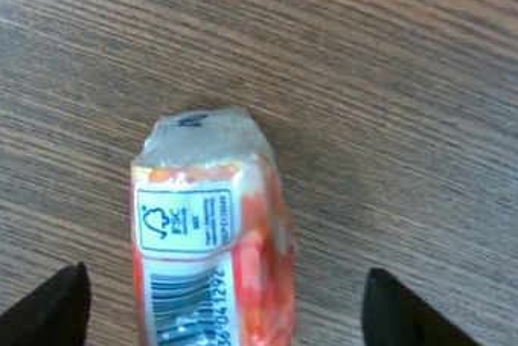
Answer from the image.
Input: Please say distance from gripper finger tip until the orange packet at (x=206, y=217). Report lengths in cm.
Output: Roughly 2.1 centimeters.
Input: Determine how far the end effector tips are from the barcode at (x=182, y=328). Report lengths in cm.
Output: Roughly 1.3 centimeters.
